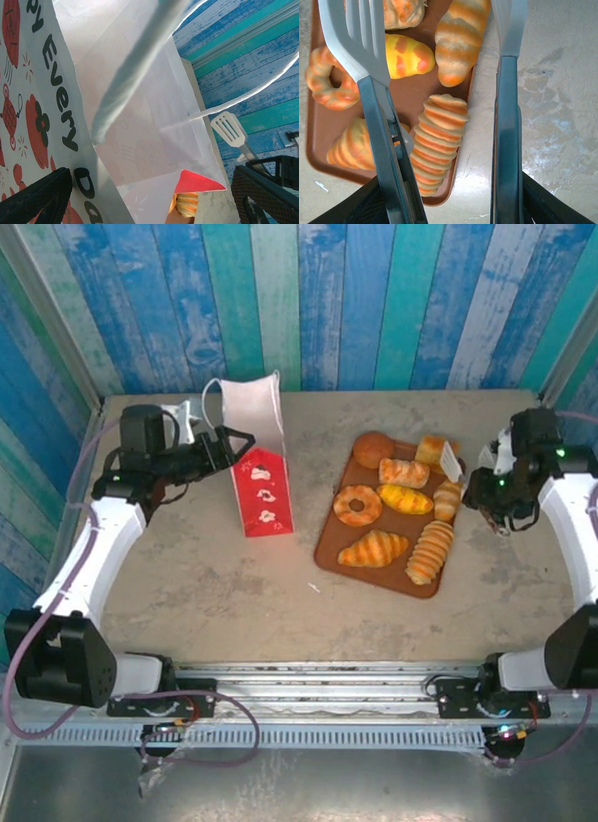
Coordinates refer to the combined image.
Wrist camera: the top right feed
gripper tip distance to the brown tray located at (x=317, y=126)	32.3 cm
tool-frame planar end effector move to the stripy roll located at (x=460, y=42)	1.0 cm to the right, then 4.5 cm up
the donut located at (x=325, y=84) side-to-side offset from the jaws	20.0 cm to the left
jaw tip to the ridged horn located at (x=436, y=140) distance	13.5 cm
